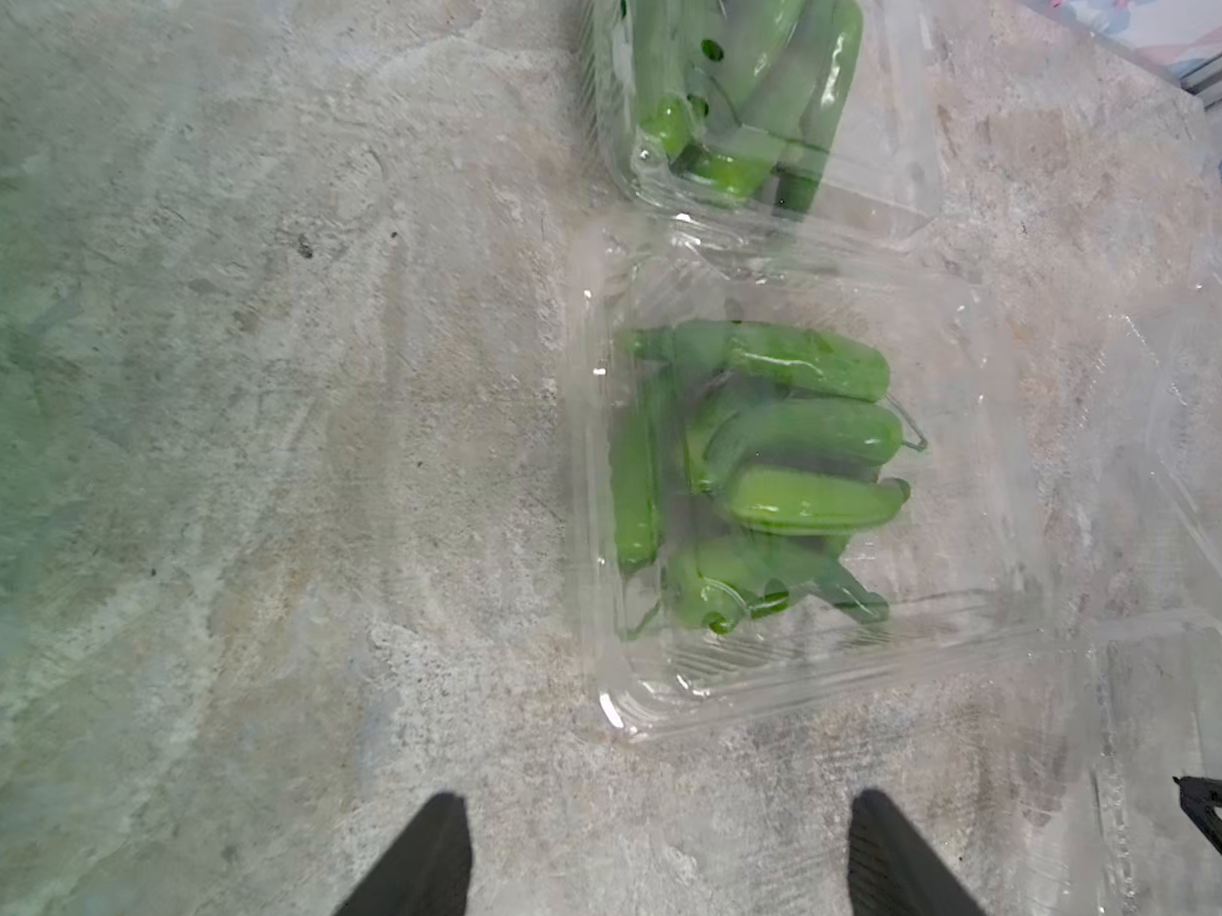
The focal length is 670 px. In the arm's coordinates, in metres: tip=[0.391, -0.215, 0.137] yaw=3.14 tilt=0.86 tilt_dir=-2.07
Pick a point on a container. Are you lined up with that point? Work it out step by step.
Container: at (686, 663)
Where the gripper would land if it went straight down: (462, 719)
Offset right in the picture ≈ 0.077 m
Offset up in the picture ≈ 0.012 m
Picture right, in the arm's axes = (cos(yaw), sin(yaw)) = (cos(3.14), sin(3.14)) = (-1.000, 0.002)
Picture up, in the arm's axes = (-sin(yaw), cos(yaw)) = (-0.002, -1.000)
Move = offset right * picture right + offset up * picture up = 0.077 * (-1.000, 0.002) + 0.012 * (-0.002, -1.000) = (-0.077, -0.012) m
New position = tip + move = (0.391, -0.215) + (-0.077, -0.012) = (0.314, -0.227) m
Distance to move = sqrt((-0.077)^2 + (-0.012)^2) = 0.078 m
Lined up (within 0.02 m)? 0.078 >= 0.02, so no
